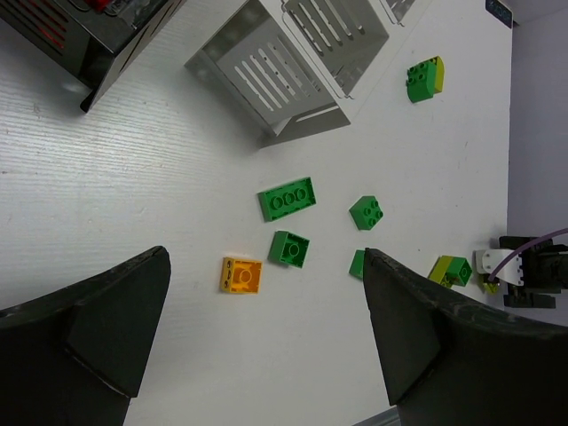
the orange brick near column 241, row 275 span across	4 cm.
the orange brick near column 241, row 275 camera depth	34 cm.
